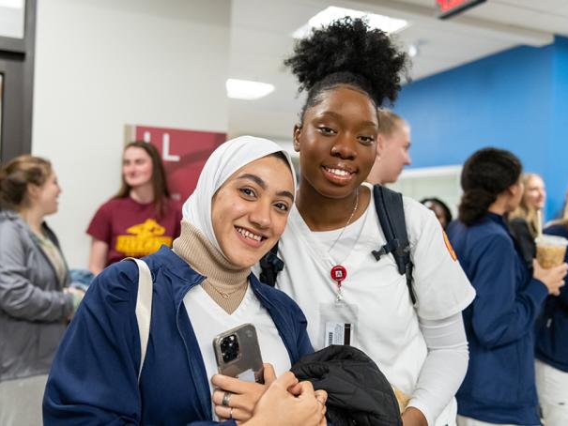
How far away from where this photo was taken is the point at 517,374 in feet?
7.26

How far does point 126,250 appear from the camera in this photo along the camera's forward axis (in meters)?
3.21

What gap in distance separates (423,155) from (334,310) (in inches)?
226

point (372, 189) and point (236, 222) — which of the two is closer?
point (236, 222)

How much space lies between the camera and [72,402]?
3.07 ft

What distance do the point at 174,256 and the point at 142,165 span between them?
2.32 meters

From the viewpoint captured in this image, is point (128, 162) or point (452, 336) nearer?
point (452, 336)

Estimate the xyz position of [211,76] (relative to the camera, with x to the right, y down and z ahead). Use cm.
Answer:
(-53, -100, 383)

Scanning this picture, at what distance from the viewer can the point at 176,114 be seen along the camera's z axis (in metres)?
3.73

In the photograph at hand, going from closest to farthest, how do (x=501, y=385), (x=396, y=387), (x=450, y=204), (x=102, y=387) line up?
(x=102, y=387) → (x=396, y=387) → (x=501, y=385) → (x=450, y=204)

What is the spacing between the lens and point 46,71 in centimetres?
335

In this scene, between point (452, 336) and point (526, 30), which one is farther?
point (526, 30)

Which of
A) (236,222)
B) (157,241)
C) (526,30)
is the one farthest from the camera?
(526,30)

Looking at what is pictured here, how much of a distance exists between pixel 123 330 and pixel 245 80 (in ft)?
21.2

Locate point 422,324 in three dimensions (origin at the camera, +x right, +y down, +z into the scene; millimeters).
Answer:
(393, 315, 1496)

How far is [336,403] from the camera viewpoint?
1.10 metres

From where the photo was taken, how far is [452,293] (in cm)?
145

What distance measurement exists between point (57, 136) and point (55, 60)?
1.61ft

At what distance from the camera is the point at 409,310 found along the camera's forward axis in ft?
4.75

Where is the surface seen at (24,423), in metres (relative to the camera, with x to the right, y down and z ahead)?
(-1.20, 0.98, 2.41)

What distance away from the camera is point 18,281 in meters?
2.41

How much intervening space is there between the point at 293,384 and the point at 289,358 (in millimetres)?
147

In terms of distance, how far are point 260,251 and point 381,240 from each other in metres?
0.44
